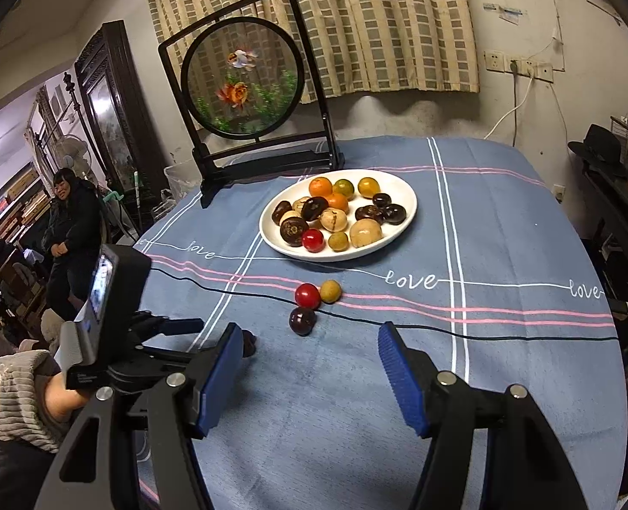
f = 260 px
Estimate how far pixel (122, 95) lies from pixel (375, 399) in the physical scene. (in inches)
72.4 in
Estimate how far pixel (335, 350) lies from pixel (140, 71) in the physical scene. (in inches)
73.7 in
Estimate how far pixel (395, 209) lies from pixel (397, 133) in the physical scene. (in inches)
34.8 in
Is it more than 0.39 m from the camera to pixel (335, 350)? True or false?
False
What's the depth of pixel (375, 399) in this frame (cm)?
21.1 cm
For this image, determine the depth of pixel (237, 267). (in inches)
16.2 in
